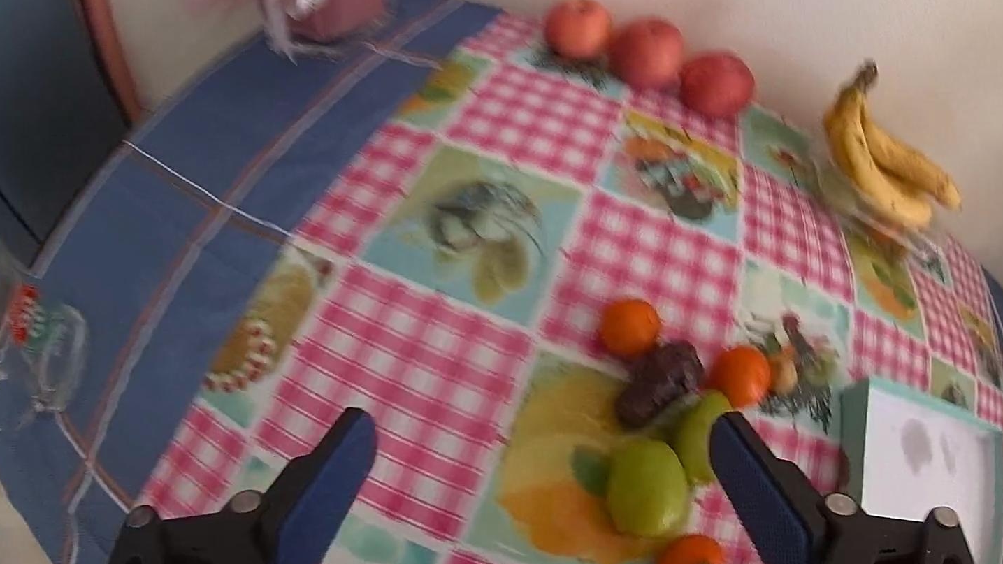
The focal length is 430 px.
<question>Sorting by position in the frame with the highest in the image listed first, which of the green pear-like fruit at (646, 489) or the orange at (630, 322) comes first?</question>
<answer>the orange</answer>
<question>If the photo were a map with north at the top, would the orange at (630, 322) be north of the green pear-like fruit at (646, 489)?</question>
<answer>yes</answer>
